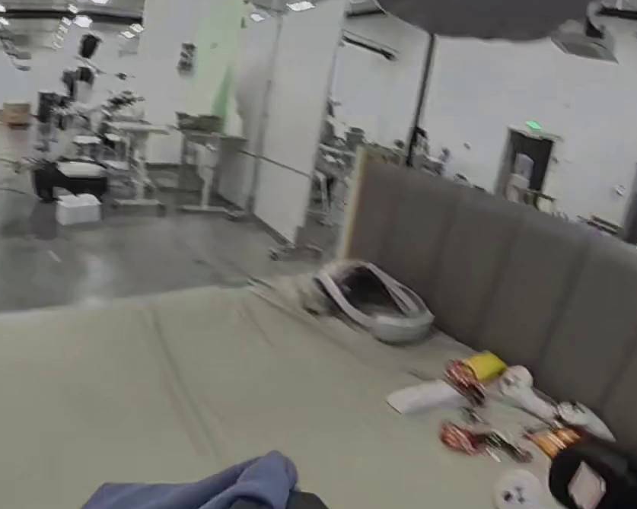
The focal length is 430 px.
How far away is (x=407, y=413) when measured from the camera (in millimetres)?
647

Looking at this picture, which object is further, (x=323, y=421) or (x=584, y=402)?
(x=584, y=402)

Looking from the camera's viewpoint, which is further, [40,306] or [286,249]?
[286,249]

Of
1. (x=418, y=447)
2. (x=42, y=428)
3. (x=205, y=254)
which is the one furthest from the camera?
(x=205, y=254)

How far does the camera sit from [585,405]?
70.8cm

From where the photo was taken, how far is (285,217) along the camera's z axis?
10.391ft

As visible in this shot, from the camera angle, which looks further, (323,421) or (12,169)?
(12,169)

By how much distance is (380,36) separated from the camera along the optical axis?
8.419 metres

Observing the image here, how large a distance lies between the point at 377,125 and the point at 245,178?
5607 millimetres

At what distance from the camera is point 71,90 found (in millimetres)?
3242

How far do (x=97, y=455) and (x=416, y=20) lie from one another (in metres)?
1.300

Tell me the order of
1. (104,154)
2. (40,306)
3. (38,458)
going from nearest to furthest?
1. (38,458)
2. (40,306)
3. (104,154)

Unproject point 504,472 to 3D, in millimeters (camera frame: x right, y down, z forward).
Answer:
(277, 307, 538)

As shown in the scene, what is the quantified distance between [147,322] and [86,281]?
155.1cm

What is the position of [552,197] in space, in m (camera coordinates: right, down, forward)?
(4.411, -1.177, 7.471)

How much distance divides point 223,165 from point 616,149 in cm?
662.4

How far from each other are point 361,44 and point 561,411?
9.032m

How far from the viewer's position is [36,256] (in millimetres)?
2280

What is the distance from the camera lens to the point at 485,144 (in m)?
8.226

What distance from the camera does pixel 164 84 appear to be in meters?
5.243

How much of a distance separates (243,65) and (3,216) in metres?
2.526

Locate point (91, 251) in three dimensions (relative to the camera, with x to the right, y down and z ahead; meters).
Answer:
(-1.427, -0.050, 2.492)

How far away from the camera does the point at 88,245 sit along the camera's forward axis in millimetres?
2599
